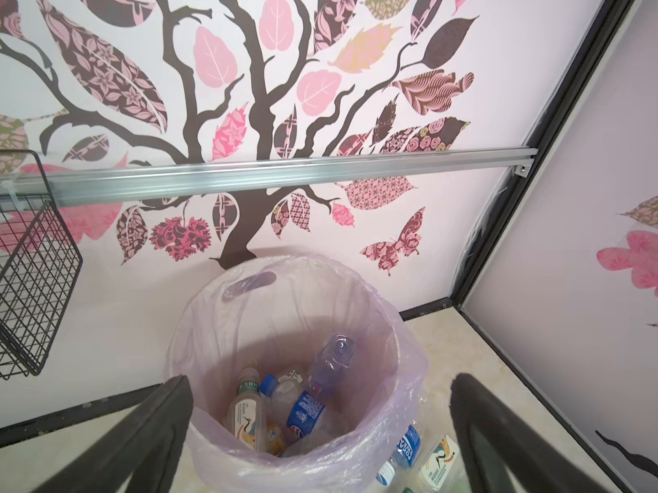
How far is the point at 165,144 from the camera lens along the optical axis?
1.108 ft

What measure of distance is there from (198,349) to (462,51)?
567 mm

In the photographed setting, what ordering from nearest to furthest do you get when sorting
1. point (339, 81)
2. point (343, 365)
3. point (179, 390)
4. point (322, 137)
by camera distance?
point (179, 390)
point (339, 81)
point (322, 137)
point (343, 365)

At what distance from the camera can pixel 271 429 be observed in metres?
0.467

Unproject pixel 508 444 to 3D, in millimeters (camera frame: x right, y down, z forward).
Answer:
(45, 46, 73)

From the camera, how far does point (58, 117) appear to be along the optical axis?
27.9cm

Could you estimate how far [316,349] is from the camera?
52.9 centimetres

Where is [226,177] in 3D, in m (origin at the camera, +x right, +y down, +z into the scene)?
(-0.139, -0.088, 0.366)

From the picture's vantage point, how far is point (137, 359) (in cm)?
51.6

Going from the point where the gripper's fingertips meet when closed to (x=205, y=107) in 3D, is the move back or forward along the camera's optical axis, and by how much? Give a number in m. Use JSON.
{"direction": "forward", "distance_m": 0.235}

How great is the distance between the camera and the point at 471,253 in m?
0.803

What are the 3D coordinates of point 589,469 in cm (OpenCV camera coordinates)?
(48.4, 38.9, 55.1)

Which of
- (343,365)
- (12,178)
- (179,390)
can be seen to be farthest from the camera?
(343,365)

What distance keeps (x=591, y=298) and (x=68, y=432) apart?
3.304 ft

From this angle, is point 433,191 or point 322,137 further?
point 433,191

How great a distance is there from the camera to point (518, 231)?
0.696 meters

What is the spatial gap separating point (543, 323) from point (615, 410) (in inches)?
6.94

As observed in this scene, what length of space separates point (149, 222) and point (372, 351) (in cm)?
36.2

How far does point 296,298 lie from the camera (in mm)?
474

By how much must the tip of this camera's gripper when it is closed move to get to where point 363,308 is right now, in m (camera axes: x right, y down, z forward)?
(0.054, 0.037, 0.310)

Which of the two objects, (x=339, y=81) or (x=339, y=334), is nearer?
(x=339, y=81)

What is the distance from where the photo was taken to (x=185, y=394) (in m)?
0.094

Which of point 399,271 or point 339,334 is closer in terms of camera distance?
point 339,334

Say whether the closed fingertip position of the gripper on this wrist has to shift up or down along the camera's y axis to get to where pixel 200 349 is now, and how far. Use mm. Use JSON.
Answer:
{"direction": "down", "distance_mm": 83}

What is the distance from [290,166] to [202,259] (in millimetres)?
215

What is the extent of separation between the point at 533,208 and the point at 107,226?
0.833m

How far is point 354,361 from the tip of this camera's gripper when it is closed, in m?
0.369
